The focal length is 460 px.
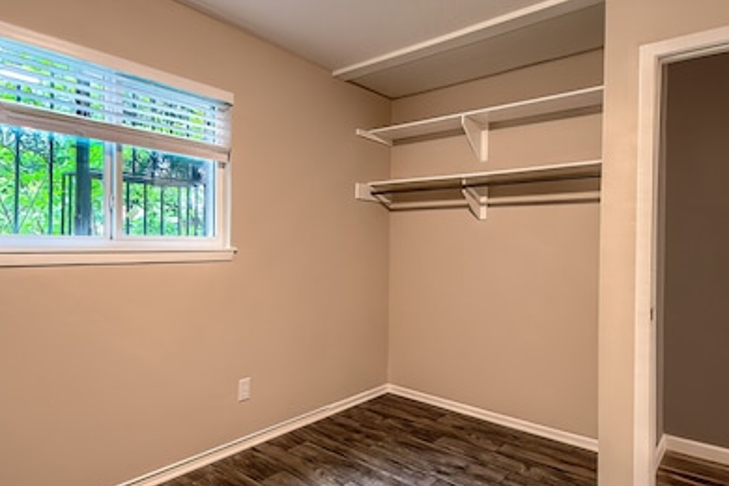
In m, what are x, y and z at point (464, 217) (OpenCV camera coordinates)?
(0.72, -0.19, 3.33)

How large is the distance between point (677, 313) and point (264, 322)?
2.55m

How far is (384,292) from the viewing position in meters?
3.72

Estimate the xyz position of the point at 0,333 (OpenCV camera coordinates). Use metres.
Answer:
(-1.44, 0.36, 1.80)

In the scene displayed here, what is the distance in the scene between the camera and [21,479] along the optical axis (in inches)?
73.7

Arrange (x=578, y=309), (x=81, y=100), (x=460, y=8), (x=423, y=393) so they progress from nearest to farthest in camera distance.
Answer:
1. (x=81, y=100)
2. (x=460, y=8)
3. (x=578, y=309)
4. (x=423, y=393)

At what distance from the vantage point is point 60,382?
1971 millimetres

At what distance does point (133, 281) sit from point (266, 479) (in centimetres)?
120

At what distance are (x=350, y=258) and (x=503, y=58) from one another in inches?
67.2

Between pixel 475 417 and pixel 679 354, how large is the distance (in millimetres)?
1335

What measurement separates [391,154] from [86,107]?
89.9 inches

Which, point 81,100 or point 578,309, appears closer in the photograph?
point 81,100

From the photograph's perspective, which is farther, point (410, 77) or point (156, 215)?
point (410, 77)

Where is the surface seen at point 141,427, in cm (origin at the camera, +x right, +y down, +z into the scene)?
(-109, 90, 225)

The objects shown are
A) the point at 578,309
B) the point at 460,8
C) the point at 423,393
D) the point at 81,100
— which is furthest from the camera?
the point at 423,393

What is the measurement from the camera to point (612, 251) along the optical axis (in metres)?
2.08

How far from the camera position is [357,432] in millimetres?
2973

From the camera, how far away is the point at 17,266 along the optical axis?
1832 mm

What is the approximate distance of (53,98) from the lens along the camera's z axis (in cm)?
193

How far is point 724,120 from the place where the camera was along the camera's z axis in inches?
106

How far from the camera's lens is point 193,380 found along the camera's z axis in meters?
2.45

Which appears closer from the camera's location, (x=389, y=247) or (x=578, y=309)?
(x=578, y=309)

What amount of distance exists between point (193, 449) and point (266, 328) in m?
0.75
